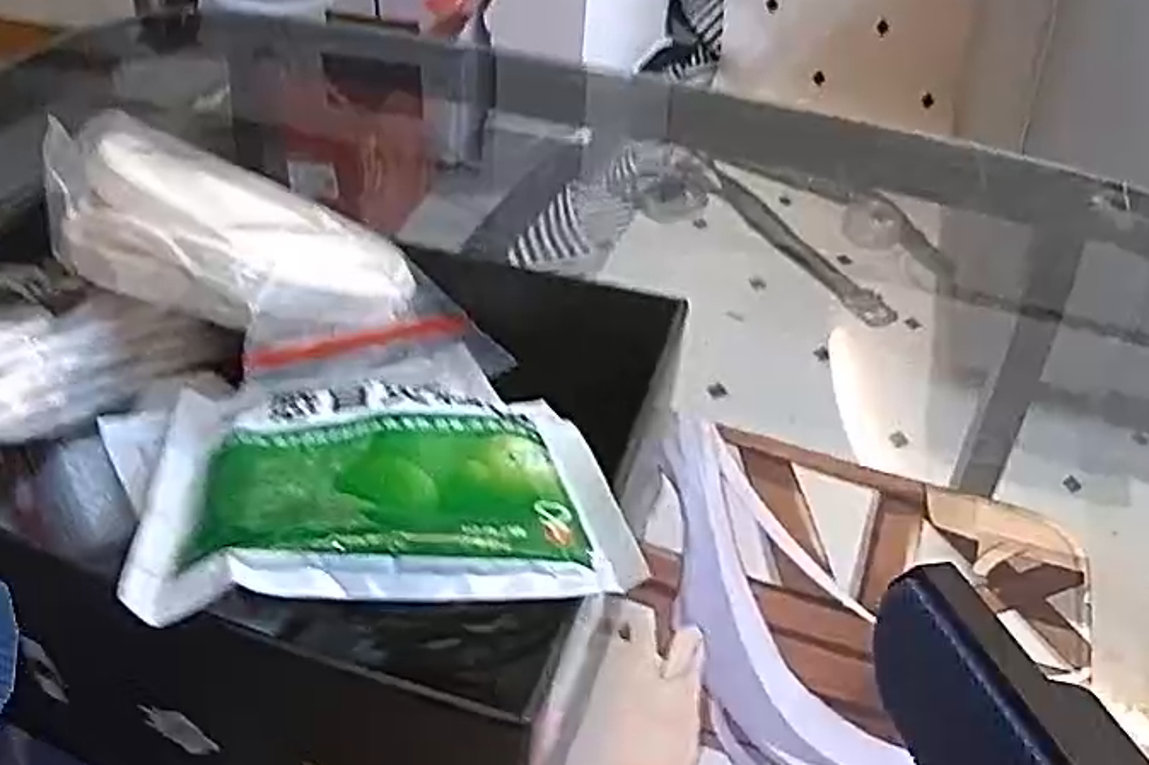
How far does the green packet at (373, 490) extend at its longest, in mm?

79mm

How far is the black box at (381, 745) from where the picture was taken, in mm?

151mm

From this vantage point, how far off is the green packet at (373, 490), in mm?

170mm

